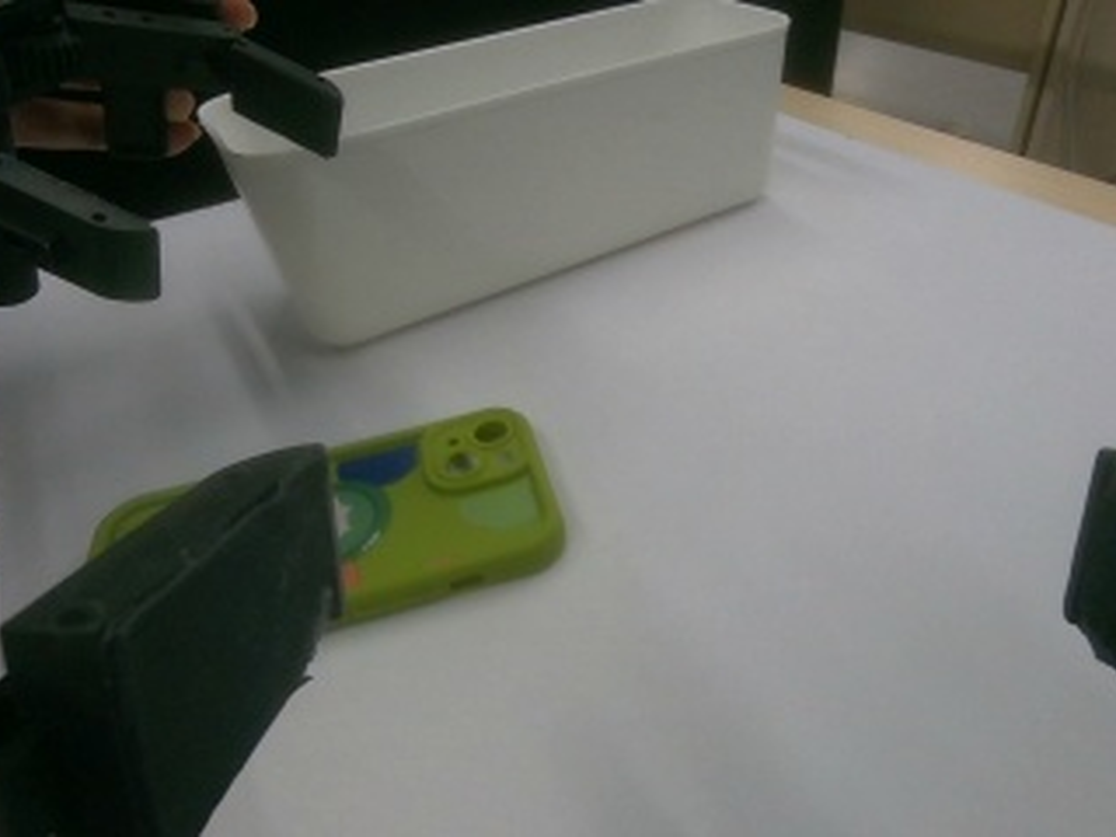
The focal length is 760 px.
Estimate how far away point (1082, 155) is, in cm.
173.5
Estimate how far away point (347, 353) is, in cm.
34.3
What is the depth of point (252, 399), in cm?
32.2
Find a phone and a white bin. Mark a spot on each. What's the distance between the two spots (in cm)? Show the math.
Phone: at (448, 521), depth ≈ 25.1 cm
White bin: at (556, 137), depth ≈ 33.8 cm
Offset across the image ≈ 16.1 cm
Depth offset = 33.8 − 25.1 = 8.7 cm
Distance = √(offset across the image² + depth offset²) = √(16.1² + 8.7²) = 18.3 cm
